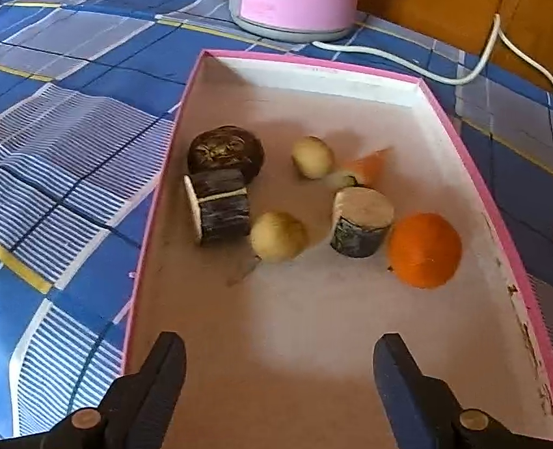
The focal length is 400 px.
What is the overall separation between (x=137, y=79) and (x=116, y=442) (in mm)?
308

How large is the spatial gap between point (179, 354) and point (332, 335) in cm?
8.9

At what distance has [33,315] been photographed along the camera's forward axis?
0.535ft

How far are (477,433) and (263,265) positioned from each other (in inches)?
5.48

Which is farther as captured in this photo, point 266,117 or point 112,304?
point 266,117

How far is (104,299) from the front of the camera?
17.1 cm

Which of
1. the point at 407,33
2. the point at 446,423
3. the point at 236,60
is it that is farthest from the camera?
the point at 407,33

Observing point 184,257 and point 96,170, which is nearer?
point 184,257

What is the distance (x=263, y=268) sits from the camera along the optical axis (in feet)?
0.640

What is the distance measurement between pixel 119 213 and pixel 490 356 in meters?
0.210

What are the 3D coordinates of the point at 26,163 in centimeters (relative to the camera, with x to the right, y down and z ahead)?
(-16.4, -4.1, 22.3)

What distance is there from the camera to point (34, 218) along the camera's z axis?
0.643ft

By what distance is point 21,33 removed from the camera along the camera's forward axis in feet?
1.243

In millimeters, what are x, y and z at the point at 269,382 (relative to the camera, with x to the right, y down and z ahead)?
(-3, 66, 157)

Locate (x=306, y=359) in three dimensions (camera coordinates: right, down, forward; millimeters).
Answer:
(13, 58, 166)

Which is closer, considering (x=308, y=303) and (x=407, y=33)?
(x=308, y=303)

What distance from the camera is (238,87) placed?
303 mm

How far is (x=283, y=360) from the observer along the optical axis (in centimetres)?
16.5

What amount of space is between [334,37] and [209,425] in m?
0.389

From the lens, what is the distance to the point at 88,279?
0.581 ft

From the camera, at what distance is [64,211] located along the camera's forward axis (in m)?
0.202

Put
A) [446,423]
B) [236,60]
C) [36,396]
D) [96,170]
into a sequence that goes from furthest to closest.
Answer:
[236,60], [96,170], [36,396], [446,423]

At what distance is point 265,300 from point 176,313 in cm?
4.1
